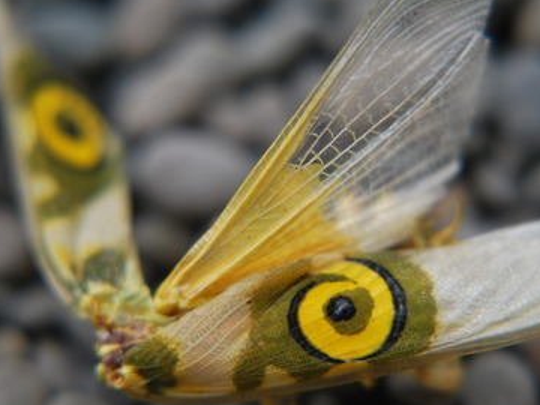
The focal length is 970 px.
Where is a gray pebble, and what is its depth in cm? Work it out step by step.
Position in the image: (189, 171)
Opposite edges: (132, 173), (249, 168)
Apparent size = sqrt((249 - 132)**2 + (173 - 168)**2) = 117 px
Actual size ~ 1.0 cm
Distance = focal length * actual size / apparent size = 970 * 1.0 / 117 = 8.3 cm
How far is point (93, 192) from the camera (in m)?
0.078
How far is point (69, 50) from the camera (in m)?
0.094
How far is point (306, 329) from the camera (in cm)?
6.2
